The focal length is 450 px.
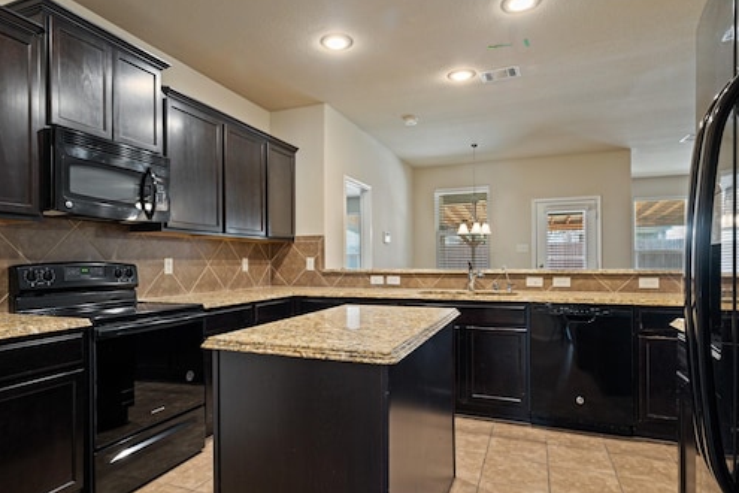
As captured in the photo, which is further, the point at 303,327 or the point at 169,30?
the point at 169,30

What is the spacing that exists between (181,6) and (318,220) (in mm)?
2122

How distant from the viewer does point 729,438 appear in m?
0.90

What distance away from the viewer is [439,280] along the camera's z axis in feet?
13.6

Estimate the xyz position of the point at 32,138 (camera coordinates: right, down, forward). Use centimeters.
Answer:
(-151, -48, 196)

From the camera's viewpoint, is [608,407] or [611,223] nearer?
[608,407]

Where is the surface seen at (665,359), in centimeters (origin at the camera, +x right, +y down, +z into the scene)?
(183, 70, 291)

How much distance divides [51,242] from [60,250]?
0.21 feet

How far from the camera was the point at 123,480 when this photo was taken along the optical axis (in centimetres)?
207

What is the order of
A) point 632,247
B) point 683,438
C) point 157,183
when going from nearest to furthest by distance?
1. point 683,438
2. point 157,183
3. point 632,247

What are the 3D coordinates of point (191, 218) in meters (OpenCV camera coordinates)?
(-1.21, -0.19, 3.02)

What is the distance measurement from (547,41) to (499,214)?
3954 millimetres

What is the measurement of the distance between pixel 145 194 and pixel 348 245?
2965 millimetres

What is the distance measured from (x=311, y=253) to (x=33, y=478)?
113 inches

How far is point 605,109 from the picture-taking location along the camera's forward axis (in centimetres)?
466

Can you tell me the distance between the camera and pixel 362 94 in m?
4.10

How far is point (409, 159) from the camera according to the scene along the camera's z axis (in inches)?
264

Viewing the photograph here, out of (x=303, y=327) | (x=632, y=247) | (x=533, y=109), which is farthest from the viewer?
(x=632, y=247)

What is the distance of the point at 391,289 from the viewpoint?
4151 millimetres

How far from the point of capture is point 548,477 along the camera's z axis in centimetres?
242

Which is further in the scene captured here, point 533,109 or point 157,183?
point 533,109

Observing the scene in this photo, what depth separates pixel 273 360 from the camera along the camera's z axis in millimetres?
1346

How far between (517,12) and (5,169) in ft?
9.25
